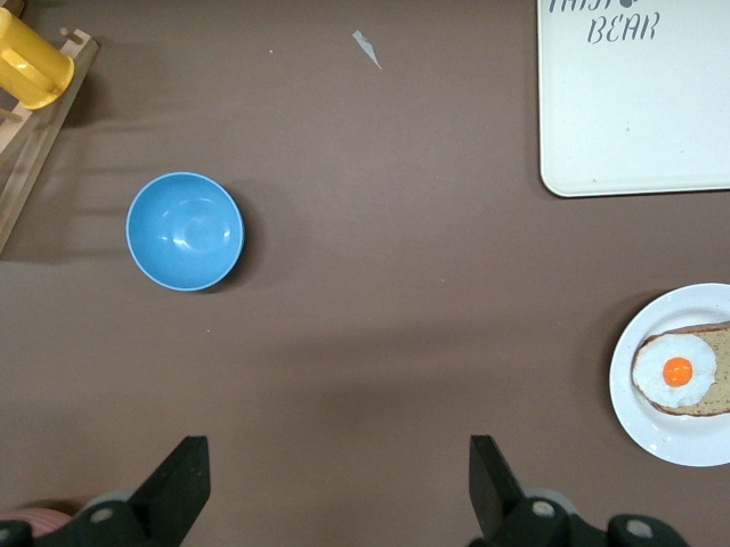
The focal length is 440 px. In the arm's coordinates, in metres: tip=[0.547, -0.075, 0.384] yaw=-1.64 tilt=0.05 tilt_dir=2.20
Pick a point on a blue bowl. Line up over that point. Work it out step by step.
Blue bowl: at (186, 234)
Spot straight below the gripper: (373, 290)
Gap right in the picture ≈ -0.228 m
Gap up in the picture ≈ 0.074 m
Picture right, in the arm's axes = (cos(yaw), sin(yaw)) = (cos(-1.64), sin(-1.64)) = (-0.069, -0.998)
Picture up, in the arm's axes = (-sin(yaw), cos(yaw)) = (0.998, -0.069)
Move = gap right * picture right + gap up * picture up = -0.228 * (-0.069, -0.998) + 0.074 * (0.998, -0.069) = (0.090, 0.222) m
New position = tip + move = (0.547, -0.075) + (0.090, 0.222) = (0.637, 0.147) m
Distance to move = sqrt(0.090^2 + 0.222^2) = 0.240 m
Lined up before the move (within 0.02 m)? 0.240 >= 0.02, so no
